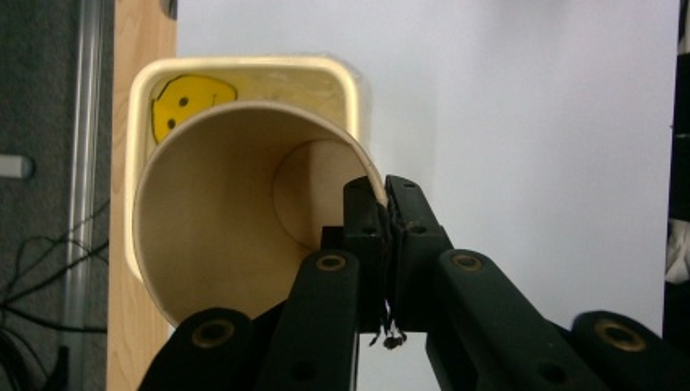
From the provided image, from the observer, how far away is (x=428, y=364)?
36.0 centimetres

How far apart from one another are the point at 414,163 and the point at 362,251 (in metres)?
0.29

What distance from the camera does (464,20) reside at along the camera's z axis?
1.146ft

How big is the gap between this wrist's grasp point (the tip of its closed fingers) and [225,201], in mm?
69

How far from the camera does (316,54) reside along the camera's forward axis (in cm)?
37.4

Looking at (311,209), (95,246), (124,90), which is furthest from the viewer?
(95,246)

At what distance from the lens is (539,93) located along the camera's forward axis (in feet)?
1.11

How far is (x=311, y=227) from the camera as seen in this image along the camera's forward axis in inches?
7.19

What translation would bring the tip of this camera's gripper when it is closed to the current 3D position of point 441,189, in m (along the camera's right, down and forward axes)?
(0.088, -0.014, 0.242)

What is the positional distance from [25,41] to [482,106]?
162.2 centimetres

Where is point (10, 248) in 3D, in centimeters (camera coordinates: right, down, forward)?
(-120.6, 18.9, 126.5)

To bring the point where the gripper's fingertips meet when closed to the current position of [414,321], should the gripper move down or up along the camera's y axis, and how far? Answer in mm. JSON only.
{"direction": "down", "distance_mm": 22}

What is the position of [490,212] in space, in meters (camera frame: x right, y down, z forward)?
(0.144, 0.016, 0.348)

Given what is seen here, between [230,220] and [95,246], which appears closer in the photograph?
[230,220]

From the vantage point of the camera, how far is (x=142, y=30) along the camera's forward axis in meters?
0.43

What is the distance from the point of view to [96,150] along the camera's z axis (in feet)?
3.97

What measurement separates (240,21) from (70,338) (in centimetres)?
138.0

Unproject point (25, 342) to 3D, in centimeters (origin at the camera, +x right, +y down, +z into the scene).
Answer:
(-114.3, 52.5, 125.6)

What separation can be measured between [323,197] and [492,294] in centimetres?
12.0

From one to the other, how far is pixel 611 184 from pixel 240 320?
1.257ft

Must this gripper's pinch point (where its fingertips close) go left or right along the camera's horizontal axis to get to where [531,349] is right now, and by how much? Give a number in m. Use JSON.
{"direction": "right", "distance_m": 0.018}

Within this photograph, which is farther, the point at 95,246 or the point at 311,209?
the point at 95,246

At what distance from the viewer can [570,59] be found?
0.34 metres

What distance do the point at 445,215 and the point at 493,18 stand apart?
20.0cm

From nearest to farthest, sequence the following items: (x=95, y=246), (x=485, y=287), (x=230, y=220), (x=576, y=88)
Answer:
(x=485, y=287) < (x=230, y=220) < (x=576, y=88) < (x=95, y=246)

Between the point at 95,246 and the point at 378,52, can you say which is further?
the point at 95,246

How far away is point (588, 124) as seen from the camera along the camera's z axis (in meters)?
0.33
